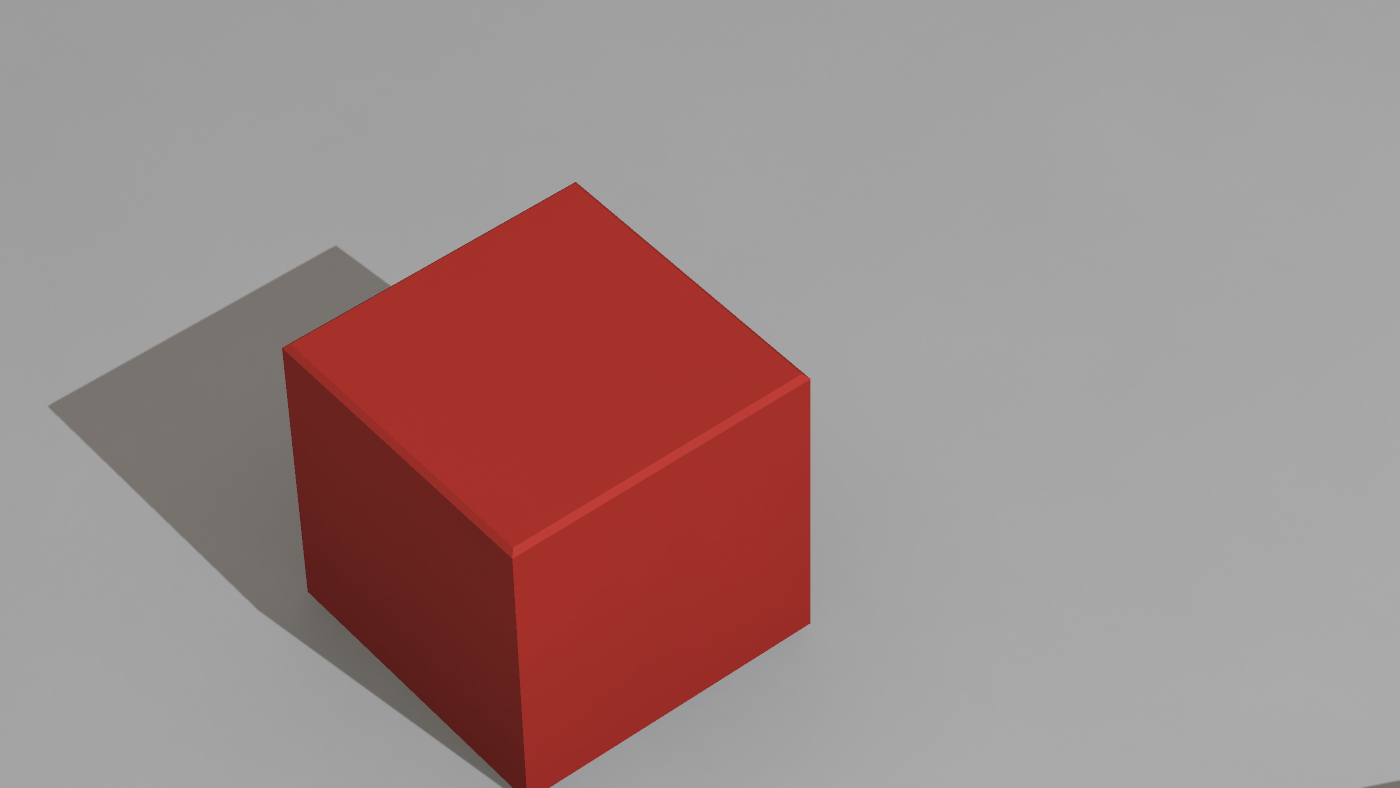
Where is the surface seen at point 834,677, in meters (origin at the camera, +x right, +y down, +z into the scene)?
(0.019, 0.040, 0.718)

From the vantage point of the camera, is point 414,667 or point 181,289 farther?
point 181,289

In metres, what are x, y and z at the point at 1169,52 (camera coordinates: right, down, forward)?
(0.075, -0.055, 0.810)

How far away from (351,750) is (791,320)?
4.16 inches

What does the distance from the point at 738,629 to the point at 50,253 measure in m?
0.138

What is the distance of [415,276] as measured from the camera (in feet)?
2.305

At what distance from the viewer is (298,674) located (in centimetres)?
72.0

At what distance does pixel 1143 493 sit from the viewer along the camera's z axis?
2.435ft

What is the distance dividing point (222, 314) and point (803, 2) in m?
0.114

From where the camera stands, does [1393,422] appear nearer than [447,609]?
No

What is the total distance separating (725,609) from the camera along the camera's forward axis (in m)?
0.707

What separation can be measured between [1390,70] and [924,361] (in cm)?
10.0

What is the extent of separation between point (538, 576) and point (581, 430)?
0.022 m

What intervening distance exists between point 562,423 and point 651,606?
0.100ft

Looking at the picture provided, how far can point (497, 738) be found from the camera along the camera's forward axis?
699 millimetres

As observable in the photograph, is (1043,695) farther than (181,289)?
No

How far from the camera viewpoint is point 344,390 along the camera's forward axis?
27.05 inches

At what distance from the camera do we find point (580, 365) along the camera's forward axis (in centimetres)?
69.0

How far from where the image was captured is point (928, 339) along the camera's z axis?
2.511ft

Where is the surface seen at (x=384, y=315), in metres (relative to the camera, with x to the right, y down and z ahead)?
(-0.044, -0.011, 0.697)

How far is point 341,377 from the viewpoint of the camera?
68.9 cm
